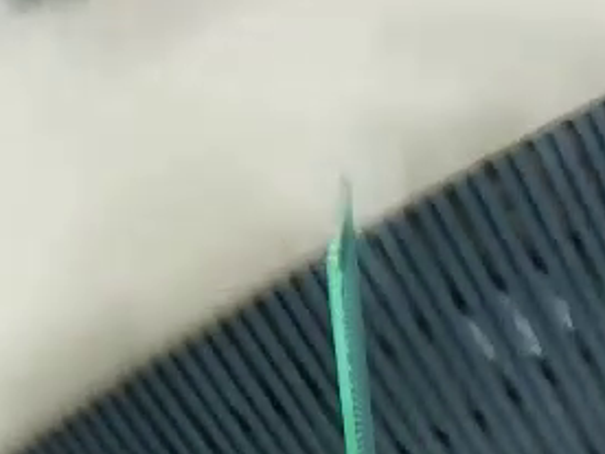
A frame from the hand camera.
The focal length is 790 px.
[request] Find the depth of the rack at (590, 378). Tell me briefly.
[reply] 11.1 in from the camera.
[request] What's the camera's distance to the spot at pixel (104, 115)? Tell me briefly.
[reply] Roughly 12.0 in.
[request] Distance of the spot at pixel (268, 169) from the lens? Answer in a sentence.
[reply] It's roughly 11.9 in from the lens.
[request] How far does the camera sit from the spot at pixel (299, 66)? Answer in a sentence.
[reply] The camera is 11.6 in from the spot at pixel (299, 66).
